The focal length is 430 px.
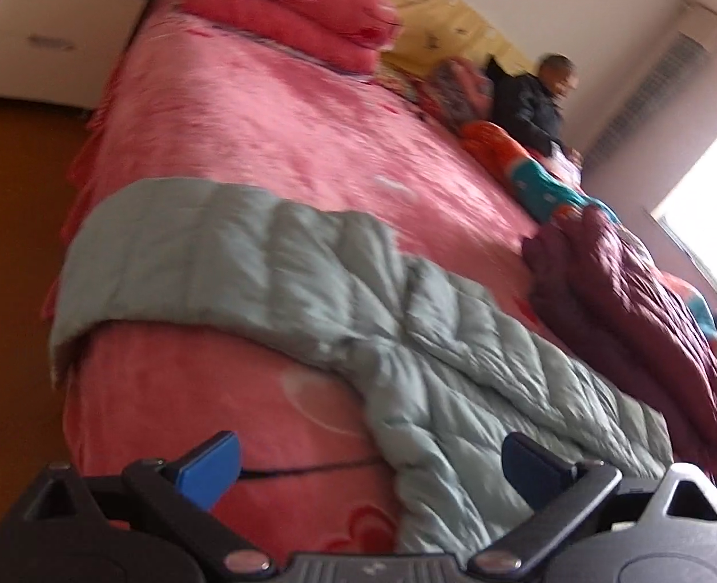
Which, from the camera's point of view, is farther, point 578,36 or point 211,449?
point 578,36

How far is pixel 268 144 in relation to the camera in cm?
46.1

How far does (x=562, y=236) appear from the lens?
25.76 inches

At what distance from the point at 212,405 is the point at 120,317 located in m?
0.088

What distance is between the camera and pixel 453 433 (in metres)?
0.237

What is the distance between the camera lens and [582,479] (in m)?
0.080

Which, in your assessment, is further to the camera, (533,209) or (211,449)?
(533,209)

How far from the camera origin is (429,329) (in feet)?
0.912

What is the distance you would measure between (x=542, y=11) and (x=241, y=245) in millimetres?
2324

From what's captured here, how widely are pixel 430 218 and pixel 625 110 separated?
251.9cm

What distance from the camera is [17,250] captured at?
650 millimetres

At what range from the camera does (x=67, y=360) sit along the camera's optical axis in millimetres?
290

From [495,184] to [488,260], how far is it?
2.087 feet

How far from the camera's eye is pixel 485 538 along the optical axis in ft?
0.619

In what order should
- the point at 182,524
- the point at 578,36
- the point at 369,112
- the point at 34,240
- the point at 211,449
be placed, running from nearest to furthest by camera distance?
the point at 182,524, the point at 211,449, the point at 34,240, the point at 369,112, the point at 578,36

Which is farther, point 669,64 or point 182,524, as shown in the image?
point 669,64

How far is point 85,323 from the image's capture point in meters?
0.240

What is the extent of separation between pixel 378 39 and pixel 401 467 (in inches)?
46.40

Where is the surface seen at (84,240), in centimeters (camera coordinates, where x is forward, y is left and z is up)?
(29.4, 22.1, 4.7)

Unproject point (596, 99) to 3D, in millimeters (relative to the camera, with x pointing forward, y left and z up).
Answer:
(2285, -1528, 1306)

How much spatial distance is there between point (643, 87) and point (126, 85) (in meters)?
2.854

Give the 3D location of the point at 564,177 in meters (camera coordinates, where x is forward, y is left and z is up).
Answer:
(1.419, -0.757, 0.439)

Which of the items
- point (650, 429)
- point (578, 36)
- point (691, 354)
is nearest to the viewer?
point (650, 429)
